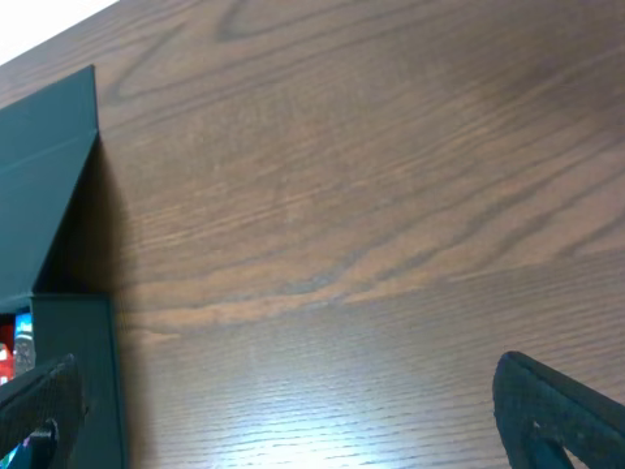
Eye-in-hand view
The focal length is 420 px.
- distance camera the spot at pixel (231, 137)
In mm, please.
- I'd say 357 millimeters.
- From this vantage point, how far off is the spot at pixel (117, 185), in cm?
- Looks like 39.0 centimeters.
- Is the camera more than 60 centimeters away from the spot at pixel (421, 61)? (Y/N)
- N
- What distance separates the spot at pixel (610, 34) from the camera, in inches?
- I'd say 11.0 inches.
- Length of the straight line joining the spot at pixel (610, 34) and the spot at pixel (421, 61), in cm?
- Estimated: 11.5 centimeters.
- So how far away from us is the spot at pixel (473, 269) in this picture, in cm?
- 28.6 centimeters, roughly.
